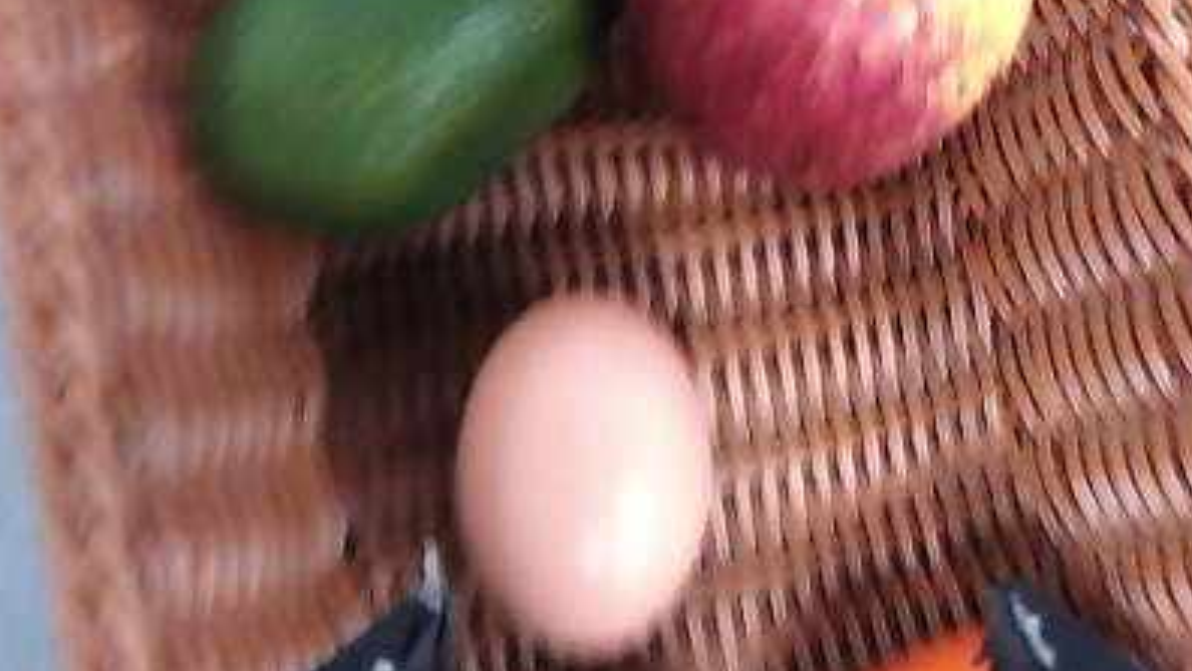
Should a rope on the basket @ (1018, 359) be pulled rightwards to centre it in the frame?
no
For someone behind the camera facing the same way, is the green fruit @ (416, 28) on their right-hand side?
no
